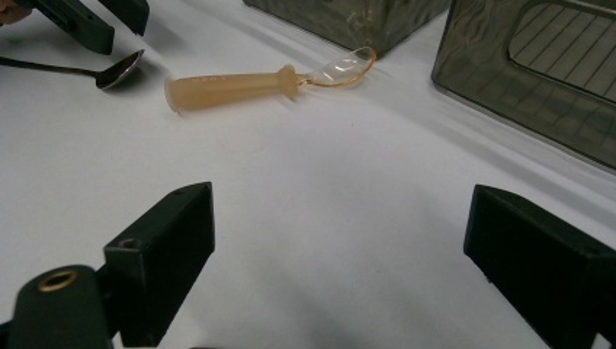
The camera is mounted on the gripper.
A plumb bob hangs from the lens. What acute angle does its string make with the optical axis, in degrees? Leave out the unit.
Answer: 37
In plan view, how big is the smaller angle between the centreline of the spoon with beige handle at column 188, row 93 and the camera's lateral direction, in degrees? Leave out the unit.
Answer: 19
